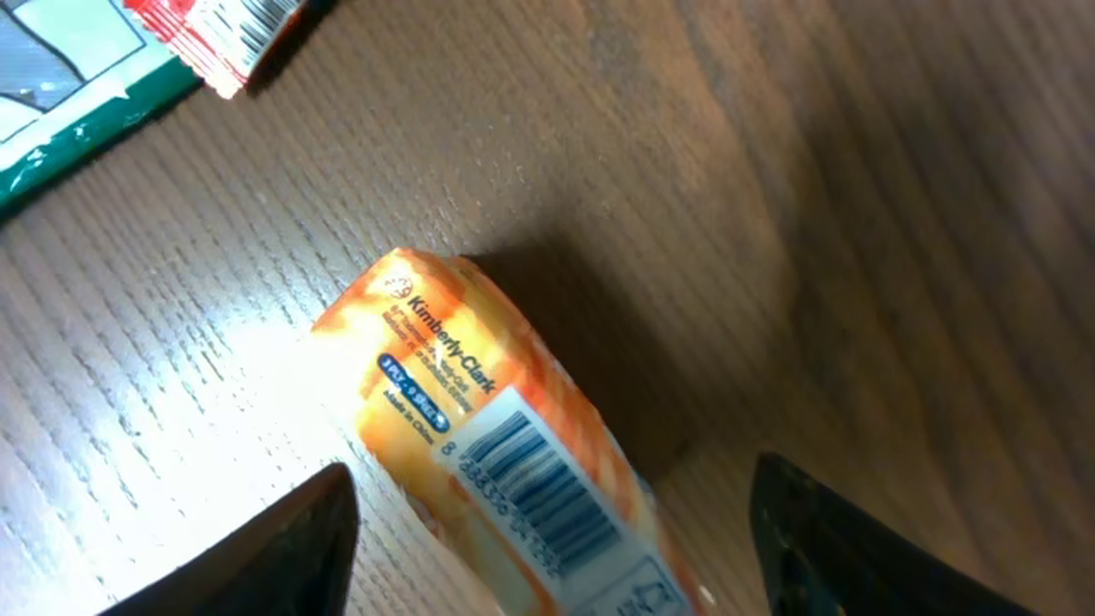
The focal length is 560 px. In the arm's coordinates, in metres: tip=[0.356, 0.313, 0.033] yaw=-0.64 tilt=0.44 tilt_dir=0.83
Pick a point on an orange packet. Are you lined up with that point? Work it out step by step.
Orange packet: pixel (476, 421)
Spot straight below the gripper: (541, 509)
Offset right in the image ~ -0.010 m
Offset up in the image ~ 0.017 m
Image right, in the arm's axes = (cos(yaw), sin(yaw)) = (cos(-0.64), sin(-0.64)) = (0.802, -0.597)
Image up, in the arm's axes = (-sin(yaw), cos(yaw)) = (0.597, 0.802)
Move = offset right * image right + offset up * image up = -0.010 * (0.802, -0.597) + 0.017 * (0.597, 0.802) = (0.002, 0.020) m
New position = tip + move = (0.356, 0.313) + (0.002, 0.020) = (0.358, 0.333) m
Length of the move = sqrt(0.002**2 + 0.020**2) = 0.02010 m
Lined up (within 0.02 m)? 0.02010 >= 0.02, so no
